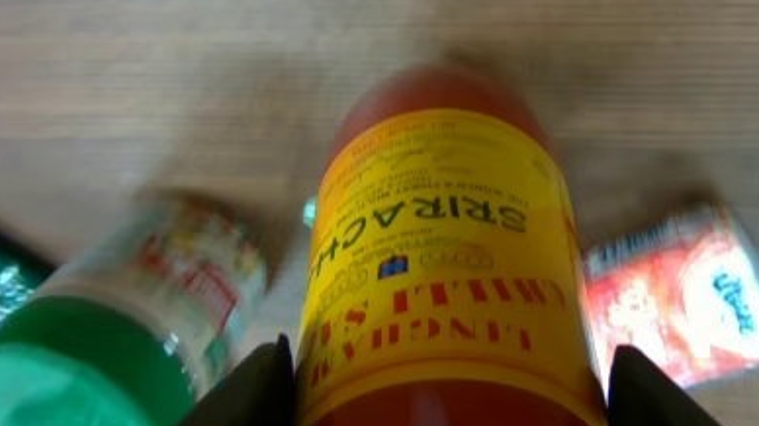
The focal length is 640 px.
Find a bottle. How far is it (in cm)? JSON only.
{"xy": [452, 397], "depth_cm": 7.2}
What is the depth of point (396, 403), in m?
0.07
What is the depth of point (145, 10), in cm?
21.1
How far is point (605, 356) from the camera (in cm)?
21.4
